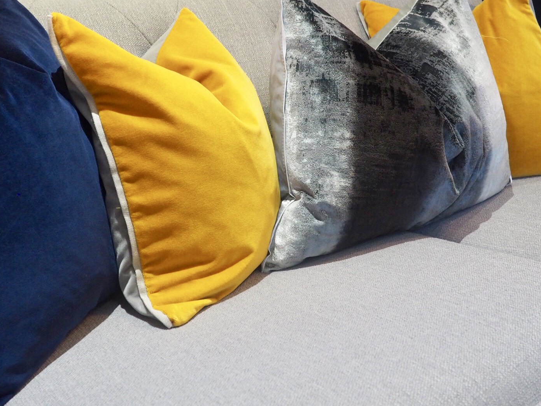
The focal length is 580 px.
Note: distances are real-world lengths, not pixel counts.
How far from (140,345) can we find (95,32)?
466 millimetres

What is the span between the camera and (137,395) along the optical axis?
698 millimetres

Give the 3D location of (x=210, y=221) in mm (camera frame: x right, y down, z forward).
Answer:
(-87, 26, 857)

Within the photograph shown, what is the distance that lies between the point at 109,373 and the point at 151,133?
0.32 m

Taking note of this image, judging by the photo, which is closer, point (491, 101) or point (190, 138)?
point (190, 138)

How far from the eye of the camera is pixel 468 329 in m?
0.80

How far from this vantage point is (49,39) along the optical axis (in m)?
0.84

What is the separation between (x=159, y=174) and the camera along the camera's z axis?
2.73 ft

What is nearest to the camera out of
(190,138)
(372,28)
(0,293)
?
(0,293)

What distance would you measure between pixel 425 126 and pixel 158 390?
2.13 feet

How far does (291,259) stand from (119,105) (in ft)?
1.25

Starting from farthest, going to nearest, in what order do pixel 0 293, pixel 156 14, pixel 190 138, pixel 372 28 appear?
pixel 372 28, pixel 156 14, pixel 190 138, pixel 0 293

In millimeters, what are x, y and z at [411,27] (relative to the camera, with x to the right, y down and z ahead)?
(292, -364, 1185)

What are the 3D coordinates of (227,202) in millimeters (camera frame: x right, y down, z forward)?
(-64, -1, 869)

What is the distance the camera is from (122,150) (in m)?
0.83

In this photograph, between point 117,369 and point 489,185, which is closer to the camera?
point 117,369

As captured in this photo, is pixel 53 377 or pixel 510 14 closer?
pixel 53 377

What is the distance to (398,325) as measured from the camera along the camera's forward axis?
2.65 ft

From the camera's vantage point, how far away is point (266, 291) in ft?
3.08

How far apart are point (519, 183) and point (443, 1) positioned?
47cm

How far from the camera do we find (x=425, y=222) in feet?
3.79

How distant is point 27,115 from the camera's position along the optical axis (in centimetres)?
73

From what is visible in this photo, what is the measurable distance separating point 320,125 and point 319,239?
19cm
